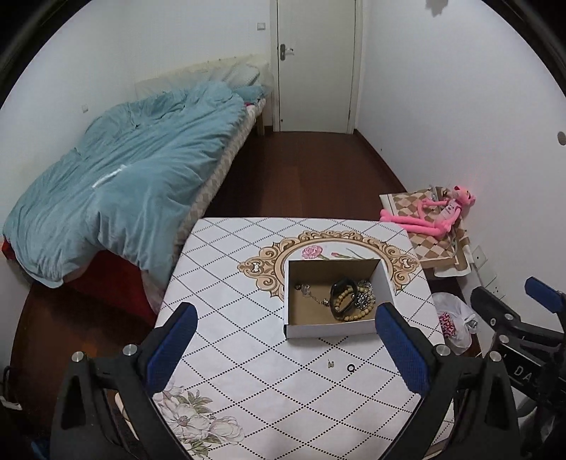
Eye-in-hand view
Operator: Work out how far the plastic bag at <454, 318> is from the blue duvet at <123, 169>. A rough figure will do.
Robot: I get 1.17 metres.
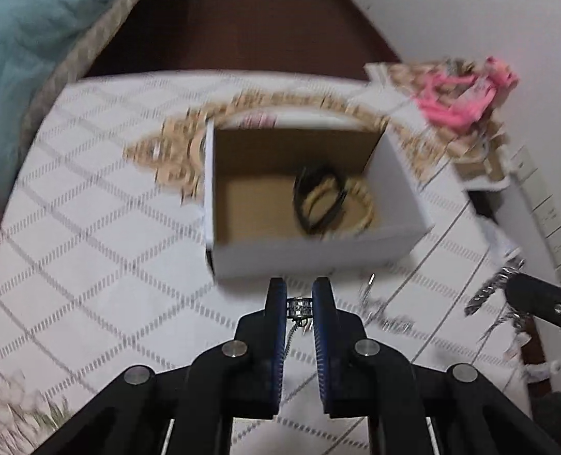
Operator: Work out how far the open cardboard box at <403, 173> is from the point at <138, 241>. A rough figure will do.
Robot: I get 0.26 metres.
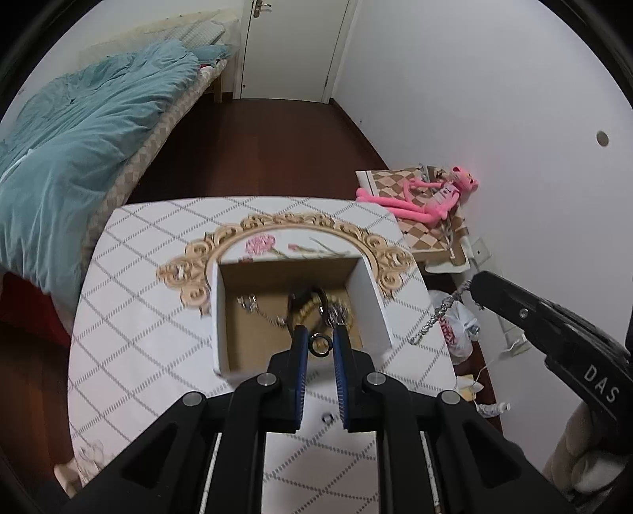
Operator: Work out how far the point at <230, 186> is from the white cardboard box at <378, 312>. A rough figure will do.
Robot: I get 1.04 metres.
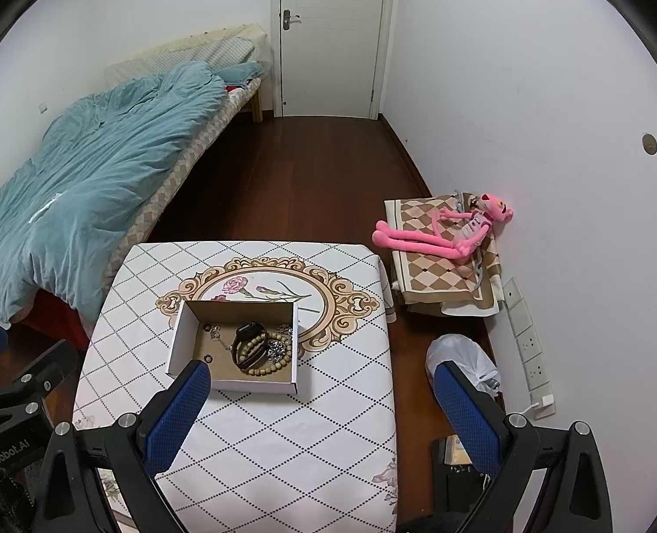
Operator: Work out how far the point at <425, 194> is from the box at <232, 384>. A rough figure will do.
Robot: I get 1.40 metres.
